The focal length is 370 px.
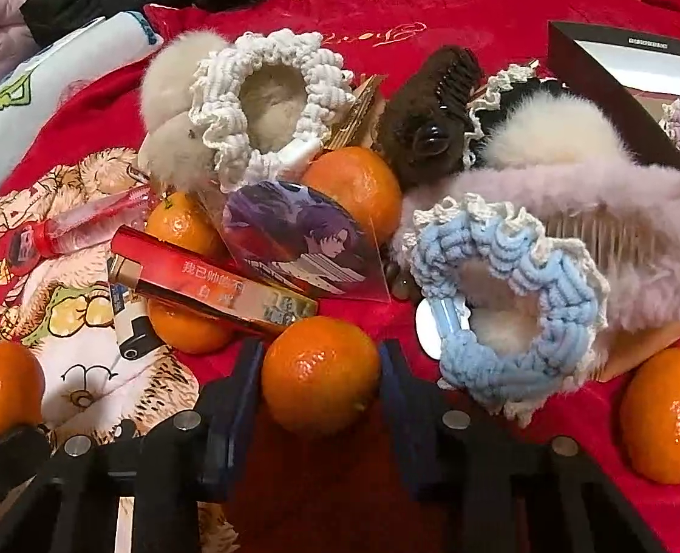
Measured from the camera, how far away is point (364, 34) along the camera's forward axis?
320 mm

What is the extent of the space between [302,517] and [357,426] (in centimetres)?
3.4

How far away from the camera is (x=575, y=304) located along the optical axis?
2.83 inches

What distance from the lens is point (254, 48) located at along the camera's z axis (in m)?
0.12

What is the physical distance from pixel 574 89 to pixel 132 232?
0.27m

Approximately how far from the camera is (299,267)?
13.3 centimetres

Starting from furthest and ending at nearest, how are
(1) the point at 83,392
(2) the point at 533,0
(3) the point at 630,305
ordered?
1. (2) the point at 533,0
2. (1) the point at 83,392
3. (3) the point at 630,305

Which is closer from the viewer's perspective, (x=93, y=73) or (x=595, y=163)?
(x=595, y=163)

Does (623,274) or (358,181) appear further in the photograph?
(358,181)

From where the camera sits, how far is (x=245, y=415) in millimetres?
85

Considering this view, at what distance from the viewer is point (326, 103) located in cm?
13.0

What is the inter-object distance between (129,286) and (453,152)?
0.12 metres

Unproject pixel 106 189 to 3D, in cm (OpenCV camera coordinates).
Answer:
(-16.1, -5.8, 21.8)

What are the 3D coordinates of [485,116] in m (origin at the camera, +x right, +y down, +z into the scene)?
(0.051, -0.054, 0.114)

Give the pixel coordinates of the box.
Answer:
(625, 84)

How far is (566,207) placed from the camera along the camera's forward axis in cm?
8.1

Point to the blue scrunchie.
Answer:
(510,303)

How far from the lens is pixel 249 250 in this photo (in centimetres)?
13.4

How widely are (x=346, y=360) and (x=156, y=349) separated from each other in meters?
0.09
